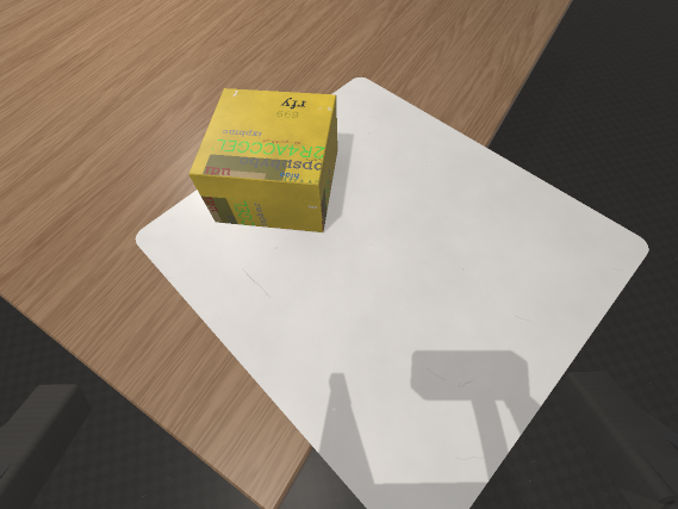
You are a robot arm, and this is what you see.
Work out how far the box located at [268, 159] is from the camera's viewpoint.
It's roughly 30.8 cm from the lens.

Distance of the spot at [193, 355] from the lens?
It's about 30.1 cm away.

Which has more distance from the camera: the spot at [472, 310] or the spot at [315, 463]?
The spot at [315, 463] is further.

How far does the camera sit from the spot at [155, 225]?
The camera is 36.5 cm from the spot at [155, 225].

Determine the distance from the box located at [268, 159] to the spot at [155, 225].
Roughly 14.8 cm in a straight line.

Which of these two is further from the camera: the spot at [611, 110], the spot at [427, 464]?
The spot at [611, 110], I'd say.

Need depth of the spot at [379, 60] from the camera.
Estimated at 48.8 cm.

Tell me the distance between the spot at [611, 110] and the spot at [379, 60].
183.9 cm

